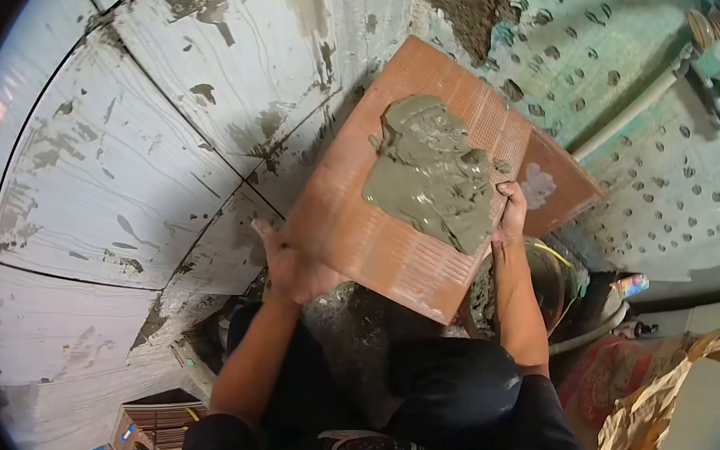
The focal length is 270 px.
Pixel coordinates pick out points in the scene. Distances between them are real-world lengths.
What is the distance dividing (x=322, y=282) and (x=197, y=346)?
1.816ft

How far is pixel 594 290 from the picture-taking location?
63.5cm

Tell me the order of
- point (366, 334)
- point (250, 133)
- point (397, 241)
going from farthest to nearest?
point (366, 334) → point (250, 133) → point (397, 241)

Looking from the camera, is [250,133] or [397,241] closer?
[397,241]

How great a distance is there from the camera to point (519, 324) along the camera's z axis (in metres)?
0.339

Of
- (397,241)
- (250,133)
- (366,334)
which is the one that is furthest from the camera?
(366,334)

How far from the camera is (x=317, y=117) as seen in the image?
48.2cm

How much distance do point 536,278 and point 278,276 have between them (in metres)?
0.617

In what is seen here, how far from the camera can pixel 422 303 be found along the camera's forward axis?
33.1 centimetres

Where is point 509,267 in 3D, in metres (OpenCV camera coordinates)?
(0.227, 0.064, 0.365)

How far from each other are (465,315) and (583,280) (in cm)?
58.4

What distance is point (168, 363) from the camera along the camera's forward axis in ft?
1.837

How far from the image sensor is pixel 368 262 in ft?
1.053

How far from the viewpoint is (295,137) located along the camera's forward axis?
1.543 feet

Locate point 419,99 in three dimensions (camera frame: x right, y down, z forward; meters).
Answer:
(0.071, -0.155, 0.301)

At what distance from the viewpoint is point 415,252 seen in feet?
1.087

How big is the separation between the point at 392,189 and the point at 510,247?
208 mm

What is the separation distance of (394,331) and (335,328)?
0.521ft

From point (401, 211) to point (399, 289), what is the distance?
3.80 inches

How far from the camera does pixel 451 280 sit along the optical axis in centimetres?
33.8

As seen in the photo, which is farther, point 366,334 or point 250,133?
point 366,334

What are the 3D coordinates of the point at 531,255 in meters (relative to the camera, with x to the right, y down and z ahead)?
(0.419, 0.071, 0.568)
